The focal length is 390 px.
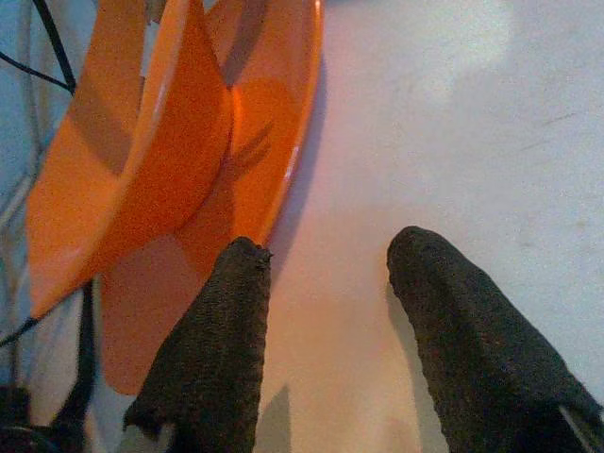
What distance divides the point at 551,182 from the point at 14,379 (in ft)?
1.547

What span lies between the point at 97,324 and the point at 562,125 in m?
0.292

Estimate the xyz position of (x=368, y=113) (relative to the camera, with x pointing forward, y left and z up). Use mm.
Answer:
(135, -22, 40)

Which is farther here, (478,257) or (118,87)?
(118,87)

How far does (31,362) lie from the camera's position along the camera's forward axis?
372 mm

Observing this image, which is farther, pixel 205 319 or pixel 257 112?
pixel 257 112

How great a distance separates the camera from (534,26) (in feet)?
0.339

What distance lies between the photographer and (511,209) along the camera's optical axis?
91 millimetres

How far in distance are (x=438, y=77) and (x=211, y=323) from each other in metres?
0.101

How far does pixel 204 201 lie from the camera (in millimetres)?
194

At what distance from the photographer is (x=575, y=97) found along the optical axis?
0.301 ft

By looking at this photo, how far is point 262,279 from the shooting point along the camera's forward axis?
3.49 inches

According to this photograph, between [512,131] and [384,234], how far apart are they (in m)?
0.044

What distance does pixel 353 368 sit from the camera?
0.109 m

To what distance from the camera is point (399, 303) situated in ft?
0.340

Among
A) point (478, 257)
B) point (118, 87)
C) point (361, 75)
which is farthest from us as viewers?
point (118, 87)

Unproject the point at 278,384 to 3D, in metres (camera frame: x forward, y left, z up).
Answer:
(0.129, 0.009, -0.053)

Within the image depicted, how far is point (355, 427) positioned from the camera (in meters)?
0.104

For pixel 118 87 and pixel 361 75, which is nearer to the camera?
pixel 361 75

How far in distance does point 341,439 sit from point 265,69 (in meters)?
0.160

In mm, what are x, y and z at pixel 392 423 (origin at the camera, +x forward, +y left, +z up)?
(96, -22, -49)

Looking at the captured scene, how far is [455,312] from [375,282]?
0.134ft

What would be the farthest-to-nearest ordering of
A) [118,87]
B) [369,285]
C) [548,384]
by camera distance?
1. [118,87]
2. [369,285]
3. [548,384]
